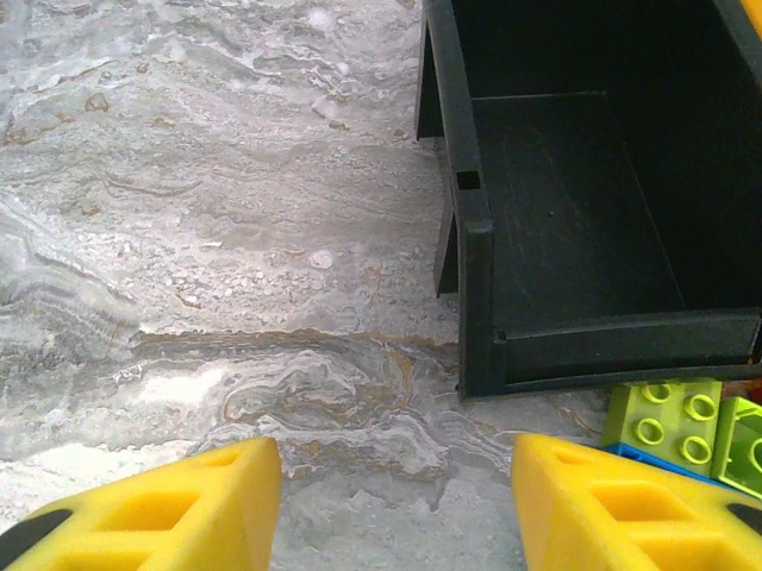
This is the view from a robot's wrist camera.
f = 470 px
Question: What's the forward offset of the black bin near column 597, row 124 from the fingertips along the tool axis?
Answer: 19.6cm

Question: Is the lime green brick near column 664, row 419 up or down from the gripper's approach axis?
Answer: down

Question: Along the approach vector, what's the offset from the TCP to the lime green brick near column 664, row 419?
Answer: 6.5cm

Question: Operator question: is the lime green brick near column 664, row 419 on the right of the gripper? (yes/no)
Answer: yes

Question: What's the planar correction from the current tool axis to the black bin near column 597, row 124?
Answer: 11.0cm to the right / 4.3cm up

